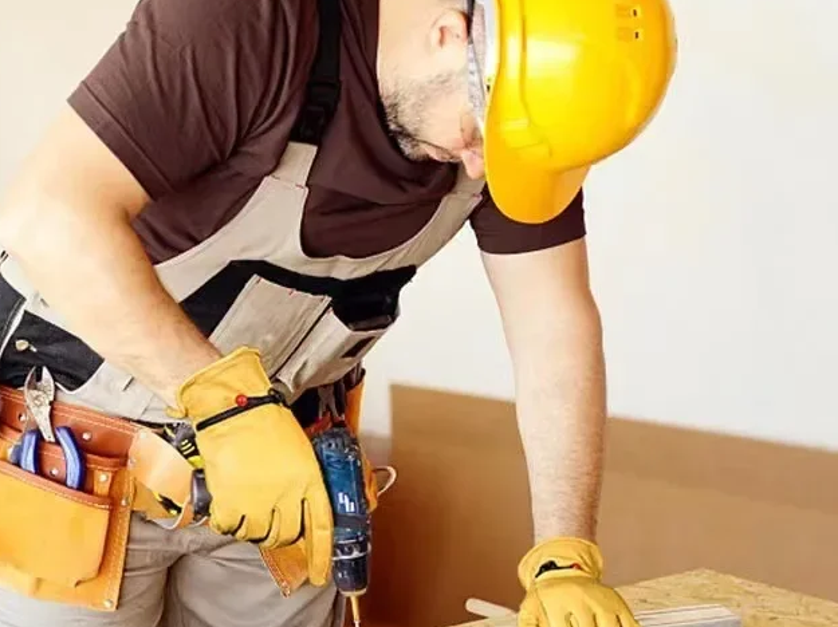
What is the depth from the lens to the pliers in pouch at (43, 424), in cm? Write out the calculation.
Edge pixels: (37, 369), (37, 475)
Physical size across the view ~ 14.3 cm
Size in pixels = 475 - 369 = 106 px
Focal length ~ 1510 px
Distance = focal length * physical size / size in pixels = 1510 * 14.3 / 106 = 203.7 cm
